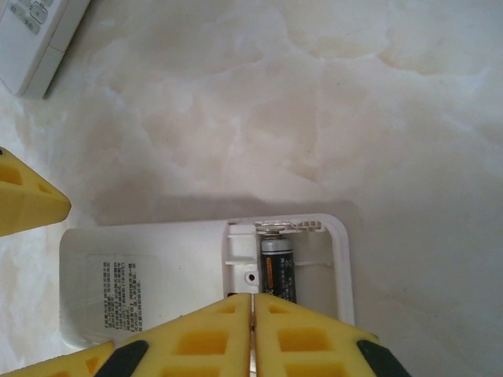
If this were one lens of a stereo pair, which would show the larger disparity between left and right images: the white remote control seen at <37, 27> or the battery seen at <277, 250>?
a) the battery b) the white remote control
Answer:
a
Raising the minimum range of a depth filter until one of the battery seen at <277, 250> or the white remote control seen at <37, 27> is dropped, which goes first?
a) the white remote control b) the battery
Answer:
b
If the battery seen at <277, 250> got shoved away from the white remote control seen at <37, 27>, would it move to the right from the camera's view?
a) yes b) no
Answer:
a
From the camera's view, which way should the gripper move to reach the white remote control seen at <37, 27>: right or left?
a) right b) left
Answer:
b
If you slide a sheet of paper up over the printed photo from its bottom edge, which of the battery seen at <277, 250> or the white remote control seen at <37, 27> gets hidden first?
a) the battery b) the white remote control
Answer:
a
